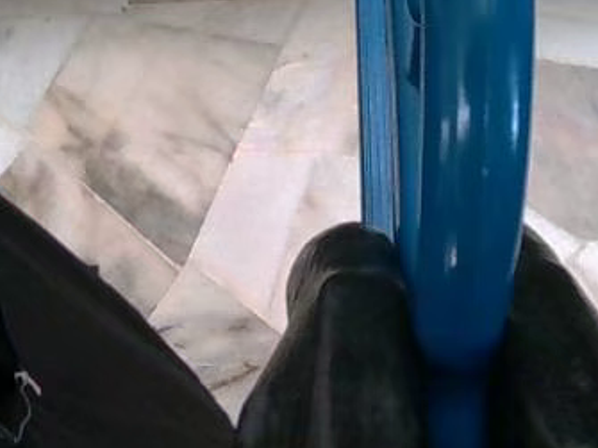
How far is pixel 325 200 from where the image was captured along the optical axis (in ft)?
3.05

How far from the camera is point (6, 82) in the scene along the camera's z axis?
1081 mm

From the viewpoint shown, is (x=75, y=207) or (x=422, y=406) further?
(x=75, y=207)

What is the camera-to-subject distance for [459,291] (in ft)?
0.20

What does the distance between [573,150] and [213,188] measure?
1.541 feet

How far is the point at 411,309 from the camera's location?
66 mm

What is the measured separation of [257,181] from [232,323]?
0.646 feet

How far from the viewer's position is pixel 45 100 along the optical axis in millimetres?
1058

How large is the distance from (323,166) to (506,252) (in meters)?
0.90

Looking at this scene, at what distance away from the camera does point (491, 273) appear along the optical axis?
0.200ft

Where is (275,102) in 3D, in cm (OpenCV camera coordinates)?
(-3.0, -16.8, 100.7)

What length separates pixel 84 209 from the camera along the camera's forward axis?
38.15 inches

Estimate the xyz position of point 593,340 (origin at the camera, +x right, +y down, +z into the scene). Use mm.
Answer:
(26, 10, 63)

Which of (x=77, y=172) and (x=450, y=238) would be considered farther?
(x=77, y=172)

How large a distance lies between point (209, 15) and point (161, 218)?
0.34 m

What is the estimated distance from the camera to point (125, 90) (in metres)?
1.05
